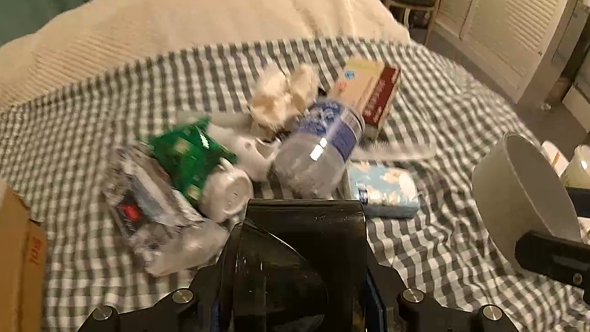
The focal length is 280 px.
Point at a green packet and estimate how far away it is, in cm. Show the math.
Position in the image: (189, 152)
Edge pixels: (168, 177), (218, 142)
Span in pixels = √((218 − 168)² + (177 − 142)²) = 61 px
Physical span ≈ 5.0 cm
Distance = focal length × physical span / span in pixels = 280 × 5.0 / 61 = 23.0 cm
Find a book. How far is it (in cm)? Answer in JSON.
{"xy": [370, 89], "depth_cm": 30.9}
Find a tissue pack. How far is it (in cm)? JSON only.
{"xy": [384, 191], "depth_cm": 24.4}
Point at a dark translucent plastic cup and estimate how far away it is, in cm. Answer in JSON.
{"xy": [298, 288], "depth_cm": 8.7}
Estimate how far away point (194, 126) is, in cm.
22.1
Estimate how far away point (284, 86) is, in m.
0.26
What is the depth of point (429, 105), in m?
0.34
